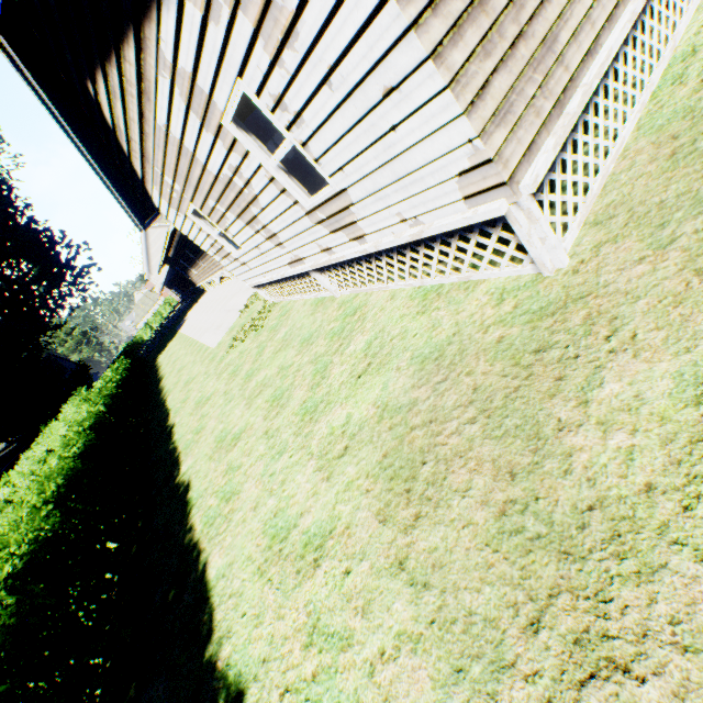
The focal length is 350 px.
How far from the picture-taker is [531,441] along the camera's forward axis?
2.88m

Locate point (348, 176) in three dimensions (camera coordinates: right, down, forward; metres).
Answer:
(-0.03, -2.13, 4.28)

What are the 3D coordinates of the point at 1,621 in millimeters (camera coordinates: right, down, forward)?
(-4316, 3326, 4336)

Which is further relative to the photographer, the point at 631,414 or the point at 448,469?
the point at 448,469

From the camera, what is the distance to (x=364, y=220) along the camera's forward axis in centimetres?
489

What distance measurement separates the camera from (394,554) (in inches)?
124

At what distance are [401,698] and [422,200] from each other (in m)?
4.39

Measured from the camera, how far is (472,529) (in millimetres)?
2787

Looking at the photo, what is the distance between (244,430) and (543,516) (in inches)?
238

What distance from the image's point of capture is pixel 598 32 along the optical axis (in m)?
3.66

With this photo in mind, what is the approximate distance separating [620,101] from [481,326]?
311cm

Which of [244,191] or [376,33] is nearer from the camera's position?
[376,33]

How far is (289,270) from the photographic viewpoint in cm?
823

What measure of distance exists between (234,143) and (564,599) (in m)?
6.15

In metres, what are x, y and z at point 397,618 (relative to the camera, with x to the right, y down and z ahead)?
(0.36, 2.13, 2.79)

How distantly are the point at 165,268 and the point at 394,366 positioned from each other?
59.5 metres

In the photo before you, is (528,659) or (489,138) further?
(489,138)

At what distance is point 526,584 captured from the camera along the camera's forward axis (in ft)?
7.63

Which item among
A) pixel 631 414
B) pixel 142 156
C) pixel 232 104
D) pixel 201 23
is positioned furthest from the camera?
pixel 142 156

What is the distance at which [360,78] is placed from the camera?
3.08 meters

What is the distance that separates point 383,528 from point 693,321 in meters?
3.03

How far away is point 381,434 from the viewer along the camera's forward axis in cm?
422

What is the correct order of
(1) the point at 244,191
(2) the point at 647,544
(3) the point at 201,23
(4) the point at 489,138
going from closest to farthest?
1. (2) the point at 647,544
2. (4) the point at 489,138
3. (3) the point at 201,23
4. (1) the point at 244,191
